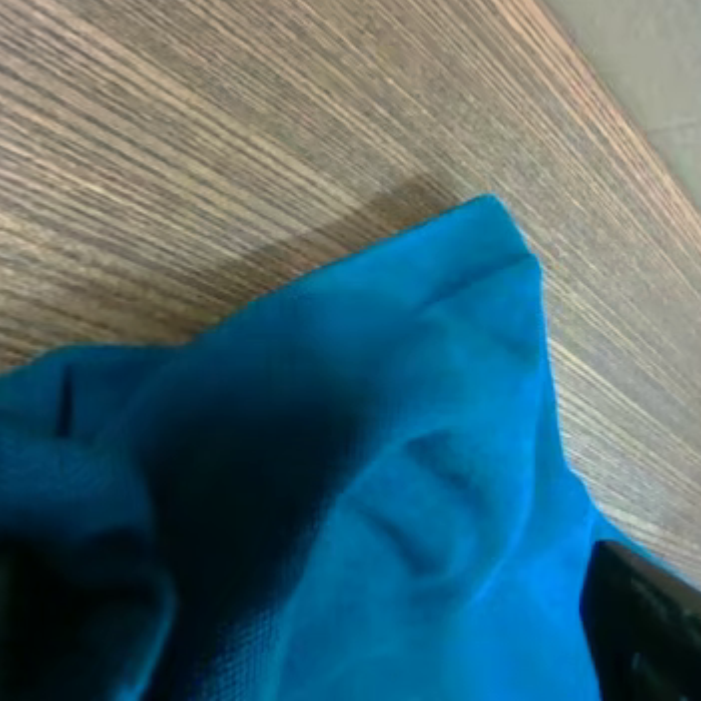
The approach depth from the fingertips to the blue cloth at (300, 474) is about 36 mm.
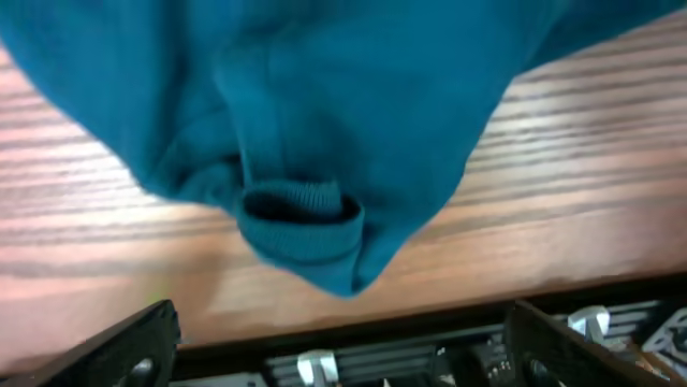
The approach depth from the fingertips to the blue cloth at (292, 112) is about 67 mm.
